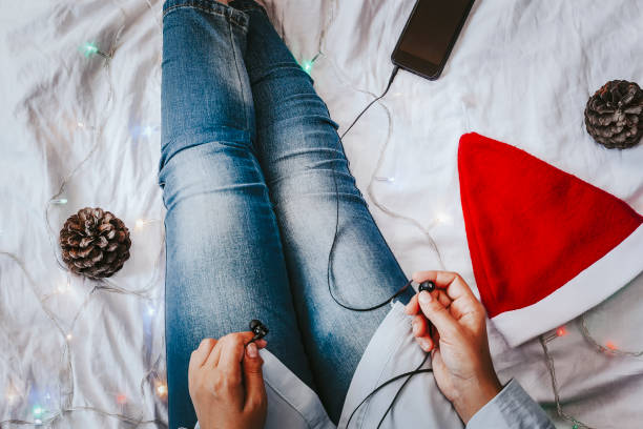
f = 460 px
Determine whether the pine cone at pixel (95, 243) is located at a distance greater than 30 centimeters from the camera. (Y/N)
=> Y
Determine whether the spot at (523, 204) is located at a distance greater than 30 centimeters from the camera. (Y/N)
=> Y
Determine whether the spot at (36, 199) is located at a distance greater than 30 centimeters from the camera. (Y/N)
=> Y
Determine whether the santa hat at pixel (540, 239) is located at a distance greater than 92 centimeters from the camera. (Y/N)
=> N
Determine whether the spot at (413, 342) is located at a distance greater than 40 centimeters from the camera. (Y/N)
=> Y
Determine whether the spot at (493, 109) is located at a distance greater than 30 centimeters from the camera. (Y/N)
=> Y
